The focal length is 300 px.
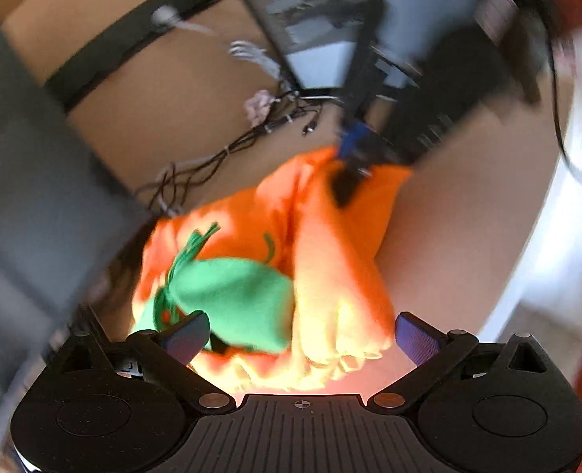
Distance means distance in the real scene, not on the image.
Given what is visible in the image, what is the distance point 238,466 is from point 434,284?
20.0 cm

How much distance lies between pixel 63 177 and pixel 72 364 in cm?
32.5

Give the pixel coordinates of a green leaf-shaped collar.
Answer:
[237, 298]

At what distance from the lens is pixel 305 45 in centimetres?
43.4

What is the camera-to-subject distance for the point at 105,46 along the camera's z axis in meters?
0.363

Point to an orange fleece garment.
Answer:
(332, 234)

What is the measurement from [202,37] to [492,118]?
0.523 meters

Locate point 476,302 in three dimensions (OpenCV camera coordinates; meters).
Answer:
(0.131, 0.047, 0.176)

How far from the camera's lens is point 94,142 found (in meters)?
0.430

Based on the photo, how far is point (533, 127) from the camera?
0.235 metres

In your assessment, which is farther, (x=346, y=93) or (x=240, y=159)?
(x=240, y=159)

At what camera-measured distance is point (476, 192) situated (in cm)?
23.1

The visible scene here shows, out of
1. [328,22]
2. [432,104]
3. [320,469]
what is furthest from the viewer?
[328,22]

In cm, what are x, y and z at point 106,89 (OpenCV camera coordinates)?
(-33.7, -26.5, 40.7)

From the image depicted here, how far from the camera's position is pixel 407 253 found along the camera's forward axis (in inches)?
9.11

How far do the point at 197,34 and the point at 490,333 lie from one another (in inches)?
25.05

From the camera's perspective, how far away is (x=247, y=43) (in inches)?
19.47

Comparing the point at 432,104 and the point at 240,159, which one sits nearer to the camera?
the point at 432,104

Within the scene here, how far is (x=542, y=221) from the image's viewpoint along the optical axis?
0.178m
